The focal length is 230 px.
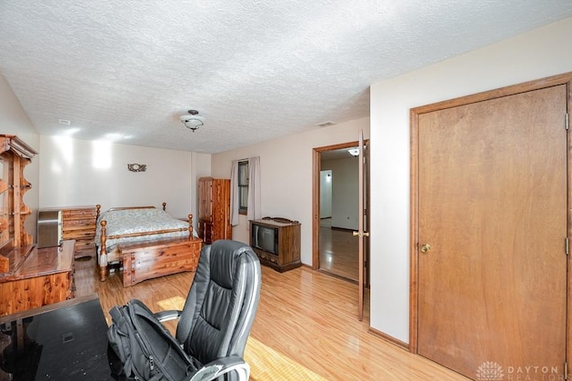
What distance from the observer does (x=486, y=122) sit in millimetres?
1702

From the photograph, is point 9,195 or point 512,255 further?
point 9,195

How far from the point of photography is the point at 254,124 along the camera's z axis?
3.74m

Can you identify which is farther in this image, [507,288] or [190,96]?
[190,96]

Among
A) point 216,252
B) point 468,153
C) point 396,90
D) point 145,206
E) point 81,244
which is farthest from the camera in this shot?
point 145,206

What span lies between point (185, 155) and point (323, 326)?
563 centimetres

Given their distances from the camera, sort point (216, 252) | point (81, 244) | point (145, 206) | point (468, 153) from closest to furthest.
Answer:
point (216, 252)
point (468, 153)
point (81, 244)
point (145, 206)

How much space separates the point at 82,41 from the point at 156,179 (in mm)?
4817

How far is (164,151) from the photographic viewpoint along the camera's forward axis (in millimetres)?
6073

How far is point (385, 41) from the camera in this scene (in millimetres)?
1644

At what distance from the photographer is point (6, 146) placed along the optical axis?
1718 millimetres

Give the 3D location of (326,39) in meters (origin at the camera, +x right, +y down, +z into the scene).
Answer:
(0.28, -1.04, 1.62)

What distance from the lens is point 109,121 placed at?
3563 millimetres

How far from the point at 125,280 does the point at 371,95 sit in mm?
3972

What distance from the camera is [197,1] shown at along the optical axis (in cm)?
129

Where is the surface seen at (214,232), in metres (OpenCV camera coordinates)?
(-1.77, 1.03, 5.77)

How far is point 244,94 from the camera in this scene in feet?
8.38

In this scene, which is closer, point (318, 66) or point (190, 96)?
point (318, 66)

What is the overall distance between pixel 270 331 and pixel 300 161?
9.37 feet

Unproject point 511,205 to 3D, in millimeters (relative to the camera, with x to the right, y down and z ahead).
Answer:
(1547, 106, 1605)

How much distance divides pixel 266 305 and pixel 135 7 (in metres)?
2.95

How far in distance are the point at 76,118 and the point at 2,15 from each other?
2.49m

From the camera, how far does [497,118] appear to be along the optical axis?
1.66 m
